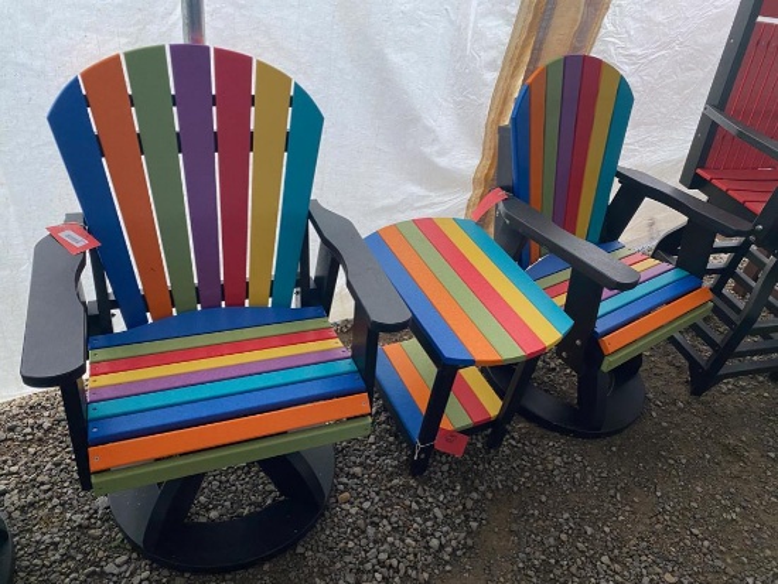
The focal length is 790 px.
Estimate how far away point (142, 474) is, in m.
1.364
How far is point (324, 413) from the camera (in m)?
1.480
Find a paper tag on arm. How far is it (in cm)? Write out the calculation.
Pixel: (72, 238)
Edges: (45, 228), (96, 246)
Size in pixels = √((96 - 45)² + (246 - 228)²) = 54 px
Physical size ≈ 10.3 cm
Depth = focal length × physical size / size in pixels = 790 × 10.3 / 54 = 150.7 cm
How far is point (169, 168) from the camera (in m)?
1.592
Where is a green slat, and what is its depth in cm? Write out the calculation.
Pixel: (228, 456)
Edges: (92, 487), (369, 424)
Size in pixels = √((369 - 92)² + (487 - 424)²) = 284 px
Physical size ≈ 50.7 cm
Depth = focal length × physical size / size in pixels = 790 × 50.7 / 284 = 141.0 cm
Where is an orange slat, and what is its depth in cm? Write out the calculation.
Pixel: (225, 433)
Edges: (89, 461), (367, 402)
Size in pixels = √((367 - 89)² + (461 - 402)²) = 284 px
Physical size ≈ 50.6 cm
Depth = focal length × physical size / size in pixels = 790 × 50.6 / 284 = 140.8 cm
